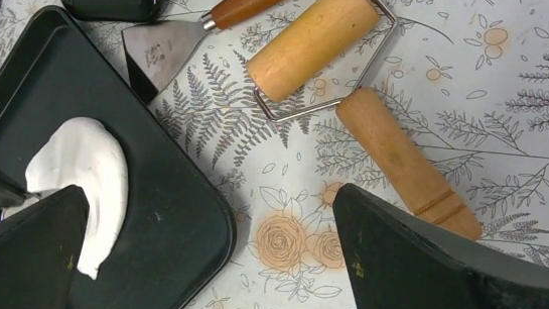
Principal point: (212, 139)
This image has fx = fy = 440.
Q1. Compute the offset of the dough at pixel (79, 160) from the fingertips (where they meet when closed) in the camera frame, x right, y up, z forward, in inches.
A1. -5.2, -0.1, 11.3

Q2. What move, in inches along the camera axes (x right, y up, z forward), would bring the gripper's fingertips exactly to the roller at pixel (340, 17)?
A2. 3.4, 3.9, 5.7

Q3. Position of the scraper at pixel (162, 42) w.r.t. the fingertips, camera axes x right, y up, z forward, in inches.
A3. -1.8, 4.3, 10.2

